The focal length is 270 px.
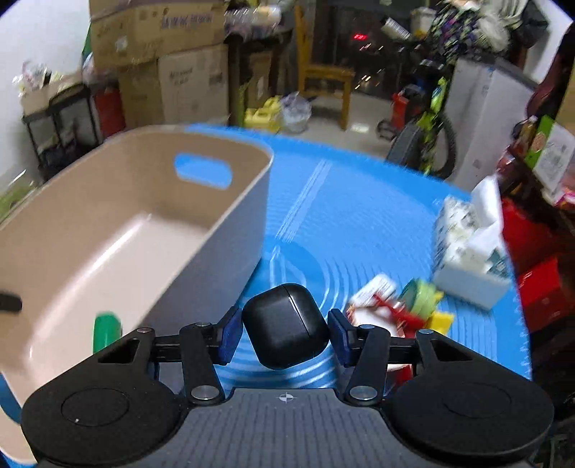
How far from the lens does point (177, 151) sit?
0.267 metres

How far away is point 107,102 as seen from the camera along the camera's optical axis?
2.448 ft

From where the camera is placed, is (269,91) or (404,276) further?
(269,91)

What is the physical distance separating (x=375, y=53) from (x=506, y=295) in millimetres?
3036

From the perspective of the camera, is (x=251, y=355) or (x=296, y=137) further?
(x=296, y=137)

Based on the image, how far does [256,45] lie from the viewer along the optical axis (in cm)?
113.4

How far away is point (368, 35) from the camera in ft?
6.824

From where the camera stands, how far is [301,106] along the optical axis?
1.562m

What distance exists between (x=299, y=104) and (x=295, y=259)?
1593 millimetres

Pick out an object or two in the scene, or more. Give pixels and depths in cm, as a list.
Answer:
- black case (286,331): 12.1 cm

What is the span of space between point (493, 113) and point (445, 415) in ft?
4.595

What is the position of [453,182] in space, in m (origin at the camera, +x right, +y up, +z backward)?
(0.881, 0.375, -1.206)

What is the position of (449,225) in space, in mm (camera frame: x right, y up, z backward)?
(190, 32, -276)

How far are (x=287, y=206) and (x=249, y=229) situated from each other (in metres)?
0.161

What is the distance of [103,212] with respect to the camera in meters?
0.263

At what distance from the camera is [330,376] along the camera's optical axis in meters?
0.206

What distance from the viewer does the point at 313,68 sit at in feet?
4.990

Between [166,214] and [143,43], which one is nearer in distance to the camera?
[166,214]
